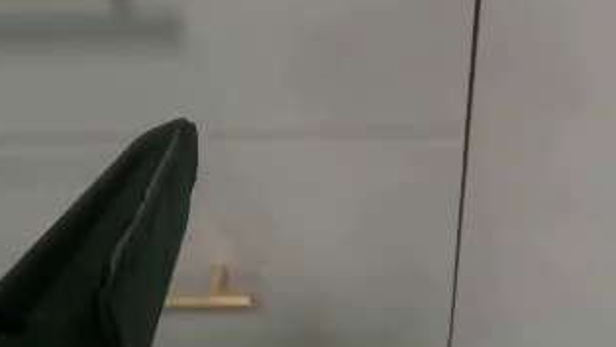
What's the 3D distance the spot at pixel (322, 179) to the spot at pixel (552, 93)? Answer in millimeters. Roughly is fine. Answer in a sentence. From the spot at pixel (322, 179) to the spot at pixel (552, 93) it is 145 mm.
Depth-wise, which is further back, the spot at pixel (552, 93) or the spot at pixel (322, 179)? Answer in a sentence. Ranking the spot at pixel (552, 93) and the spot at pixel (322, 179) by depth, the farther comes out as the spot at pixel (322, 179).
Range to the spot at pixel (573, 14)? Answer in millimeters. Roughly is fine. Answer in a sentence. The spot at pixel (573, 14) lies at roughly 300 mm from the camera.
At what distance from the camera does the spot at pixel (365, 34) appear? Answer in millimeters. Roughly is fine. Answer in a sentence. The distance between the lens and the spot at pixel (365, 34) is 316 mm.
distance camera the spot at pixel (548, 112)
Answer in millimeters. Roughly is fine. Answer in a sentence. Looking through the camera, the spot at pixel (548, 112) is about 350 mm away.
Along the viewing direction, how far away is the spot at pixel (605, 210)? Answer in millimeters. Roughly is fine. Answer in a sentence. The distance between the lens and the spot at pixel (605, 210) is 413 mm.
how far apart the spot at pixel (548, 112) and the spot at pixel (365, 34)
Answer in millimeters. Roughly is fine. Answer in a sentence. The spot at pixel (548, 112) and the spot at pixel (365, 34) are 118 mm apart.
